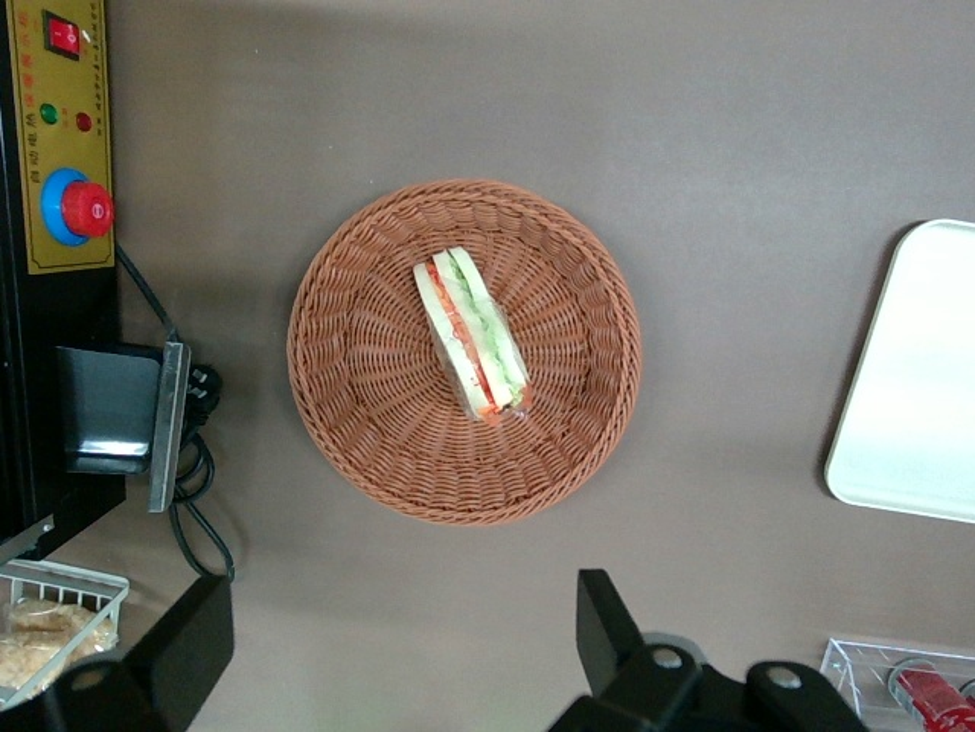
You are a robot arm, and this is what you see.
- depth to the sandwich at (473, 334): 44.4 cm
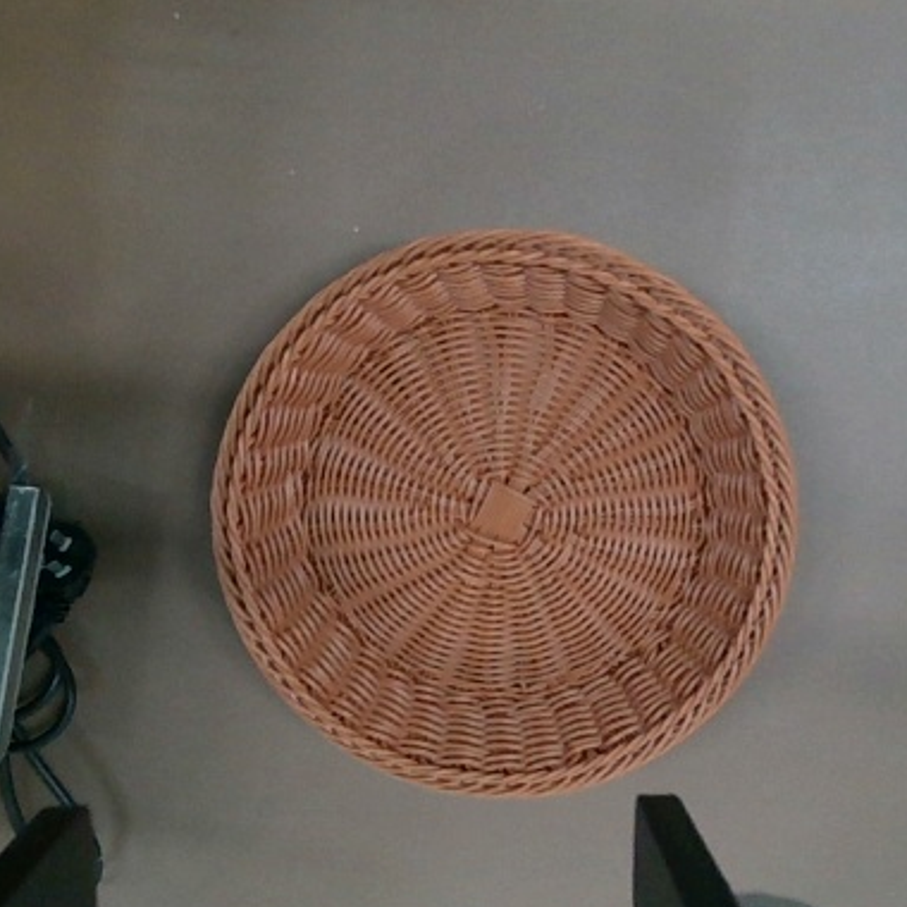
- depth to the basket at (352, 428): 50.0 cm
